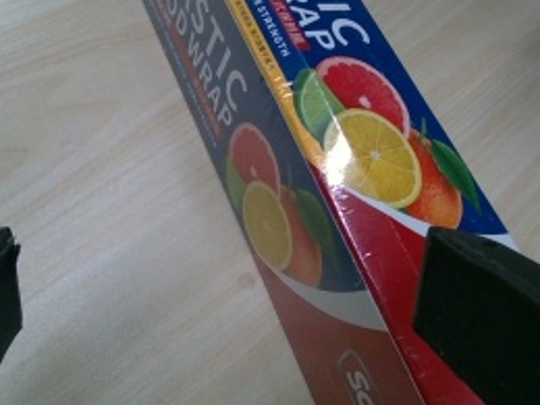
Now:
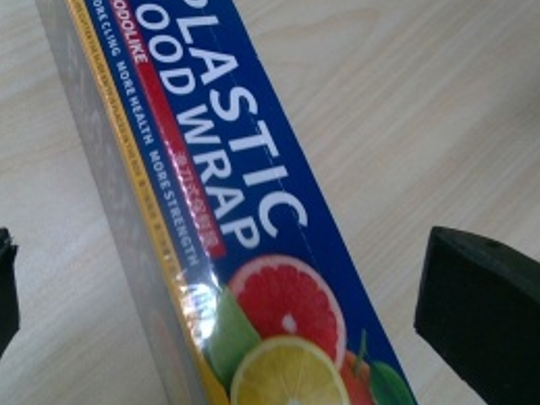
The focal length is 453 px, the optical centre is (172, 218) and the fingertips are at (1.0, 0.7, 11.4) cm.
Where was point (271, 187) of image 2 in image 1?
[337, 15]
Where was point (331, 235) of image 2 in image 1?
[392, 58]
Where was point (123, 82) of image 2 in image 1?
out of view
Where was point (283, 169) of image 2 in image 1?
[347, 5]
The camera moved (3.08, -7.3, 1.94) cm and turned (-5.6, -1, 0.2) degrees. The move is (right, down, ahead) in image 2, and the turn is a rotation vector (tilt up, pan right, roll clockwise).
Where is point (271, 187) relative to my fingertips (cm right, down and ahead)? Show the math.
Match in image 1: (337, 15)
Lens distortion: small
Without the rotation = (337, 15) rotated by (5.6, 1, -0.2) degrees = (354, -43)
Parallax in y = -43 - 187 = -230 px
Pixels from centre = -43 - 218 = -261 px
Depth = (focal length * move down - pixels from centre * move ahead) / parallax = (453 * (-7.3) - (-261) * 1.94) / (-230) = (-3306.9 - (-506.34)) / (-230) = -2800.56 / (-230) = 12.2 cm
Right of the camera = (x - centre x) * depth / focal length = (271 - 172) * 12.2 / 453 = 2.7 cm
Down from the camera = (y - centre y) * depth / focal length = (187 - 218) * 12.2 / 453 = -0.8 cm
Offset = (right, down, depth) - fingertips = (2.7, -0.8, 12.2) - (1.0, 0.7, 11.4) = (1.7, -1.5, 0.8) cm
Between the fingers? maybe
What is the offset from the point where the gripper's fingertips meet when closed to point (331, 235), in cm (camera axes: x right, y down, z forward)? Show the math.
Match in image 1: (392, 58)
Lens distortion: small
Without the rotation = (392, 58) rotated by (5.6, 1, -0.2) degrees = (411, 4)
Parallax in y = 4 - 235 = -231 px
Pixels from centre = 4 - 218 = -214 px
Depth = (focal length * move down - pixels from centre * move ahead) / parallax = (453 * (-7.3) - (-214) * 1.94) / (-231) = (-3306.9 - (-415.16)) / (-231) = -2891.74 / (-231) = 12.5 cm
Right of the camera = (x - centre x) * depth / focal length = (331 - 172) * 12.5 / 453 = 4.4 cm
Down from the camera = (y - centre y) * depth / focal length = (235 - 218) * 12.5 / 453 = 0.5 cm
Offset = (right, down, depth) - fingertips = (4.4, 0.5, 12.5) - (1.0, 0.7, 11.4) = (3.4, -0.2, 1.1) cm
Between the fingers? maybe
